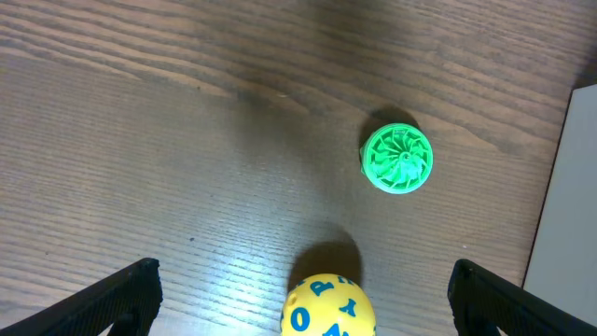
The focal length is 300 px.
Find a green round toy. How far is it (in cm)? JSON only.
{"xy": [396, 153], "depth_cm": 22.1}
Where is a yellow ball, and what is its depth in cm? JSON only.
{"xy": [328, 309], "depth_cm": 18.8}
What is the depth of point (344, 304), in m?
0.191
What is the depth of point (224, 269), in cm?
24.2
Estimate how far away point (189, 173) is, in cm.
24.0
